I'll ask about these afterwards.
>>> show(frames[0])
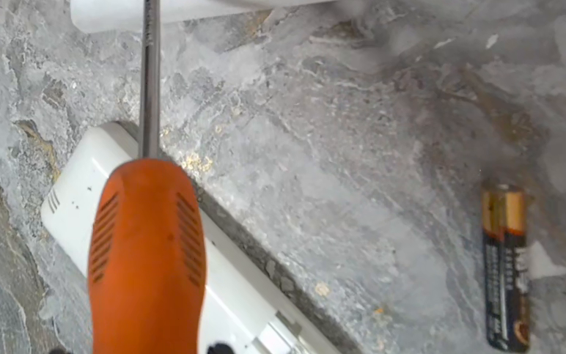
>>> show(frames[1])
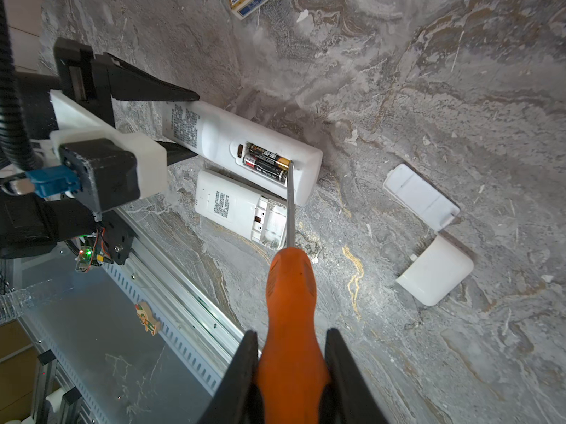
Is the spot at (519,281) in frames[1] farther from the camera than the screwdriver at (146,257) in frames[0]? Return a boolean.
True
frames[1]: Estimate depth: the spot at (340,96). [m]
Roughly 0.218 metres.
